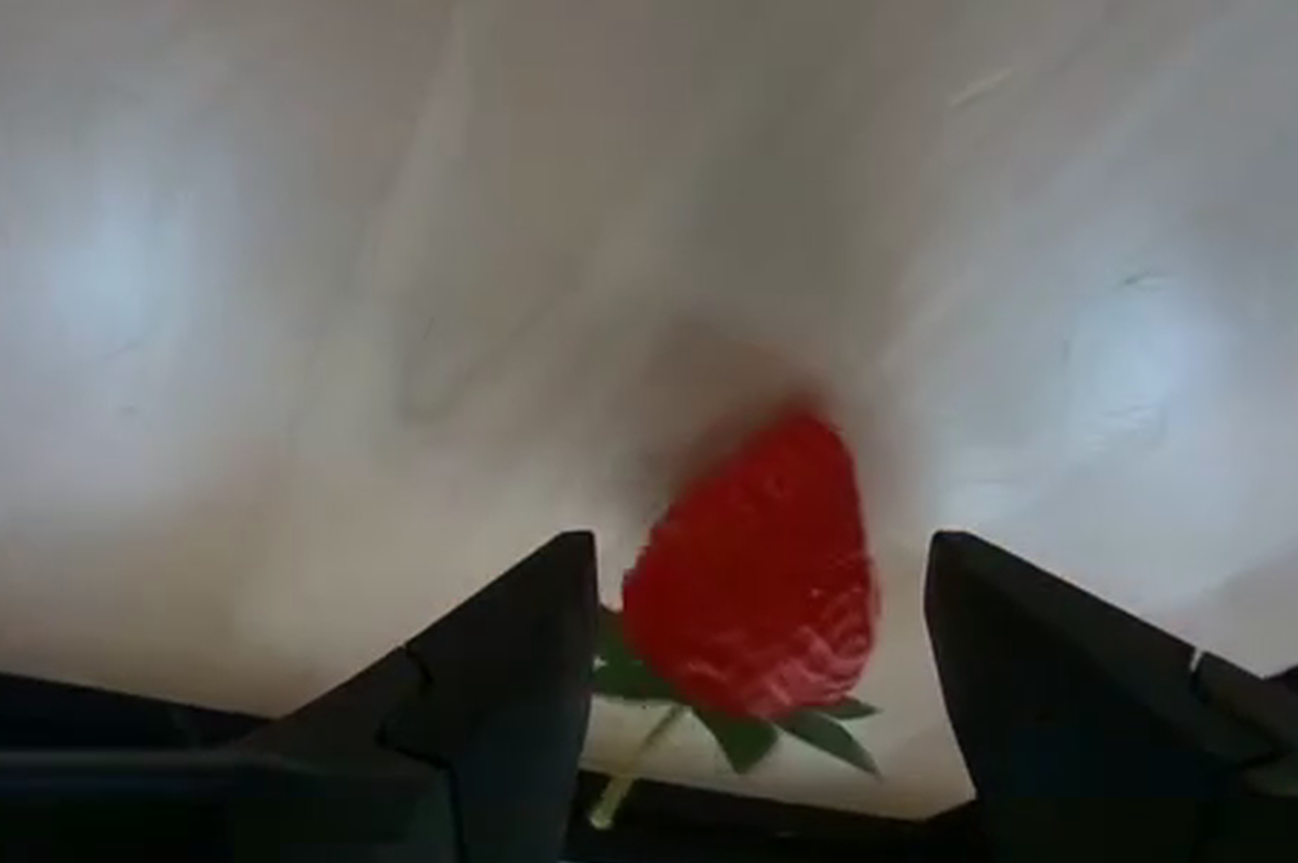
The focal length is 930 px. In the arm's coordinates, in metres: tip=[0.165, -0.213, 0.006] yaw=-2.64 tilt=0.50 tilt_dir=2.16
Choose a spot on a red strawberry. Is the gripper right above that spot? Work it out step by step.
Red strawberry: at (753, 564)
Spot straight below the gripper: (736, 544)
Error right in the image ≈ 0.003 m
Error up in the image ≈ -0.004 m
Image right, in the arm's axes = (cos(yaw), sin(yaw)) = (cos(-2.64), sin(-2.64)) = (-0.877, -0.481)
Image up, in the arm's axes = (-sin(yaw), cos(yaw)) = (0.481, -0.877)
Move = error right × image right + error up × image up = 0.003 × (-0.877, -0.481) + (-0.004) × (0.481, -0.877) = (-0.005, 0.002) m
Goal = tip + move = (0.165, -0.213) + (-0.005, 0.002) = (0.160, -0.211) m
Length of the move = √((-0.005)² + 0.002²) = 0.005 m
Lined up (within 0.02 m)? 0.005 < 0.02, so yes
